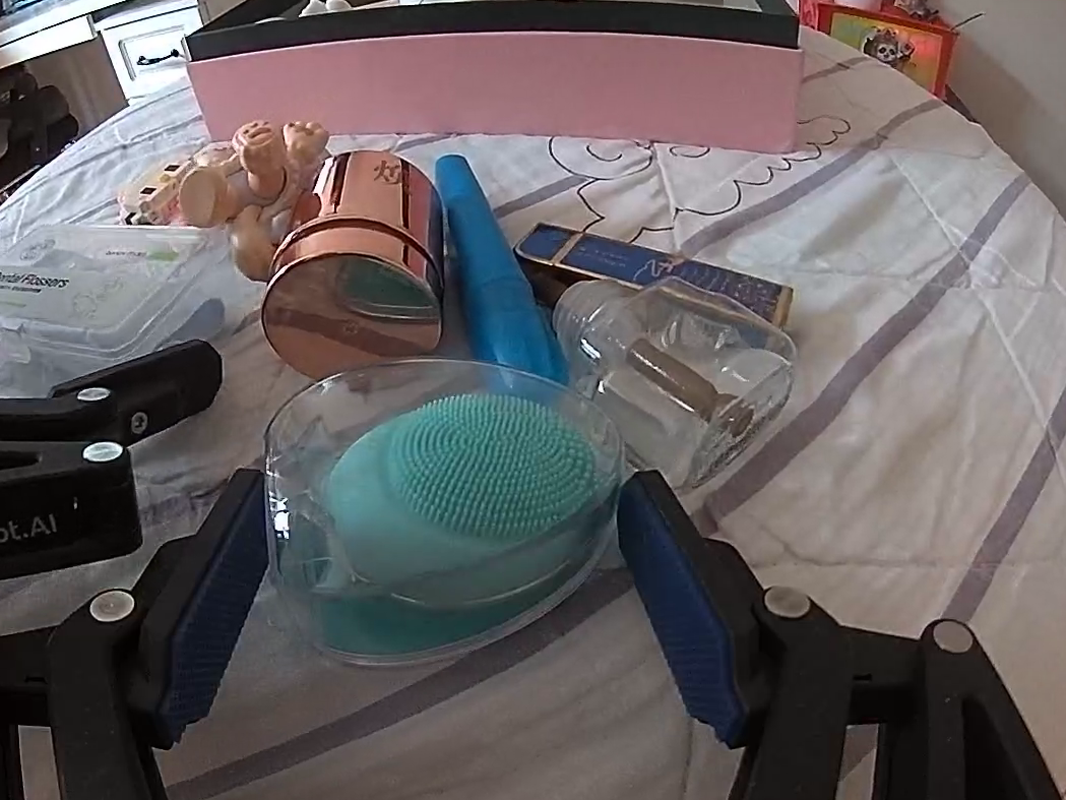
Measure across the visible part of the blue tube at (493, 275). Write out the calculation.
Real size ≈ 1.6 cm
Edge pixels: (460, 292), (517, 263)
Apparent size = √((517 − 460)² + (292 − 263)²) = 64 px
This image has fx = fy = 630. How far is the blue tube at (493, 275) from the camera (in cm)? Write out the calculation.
Depth = focal length × real size ÷ apparent size = 630 × 1.6 ÷ 64 = 15.8 cm
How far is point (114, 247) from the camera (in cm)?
17.1
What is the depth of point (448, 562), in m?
0.101
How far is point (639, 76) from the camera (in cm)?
22.4
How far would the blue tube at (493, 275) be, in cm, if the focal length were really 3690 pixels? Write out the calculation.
Depth = focal length × real size ÷ apparent size = 3690 × 1.6 ÷ 64 = 92.2 cm
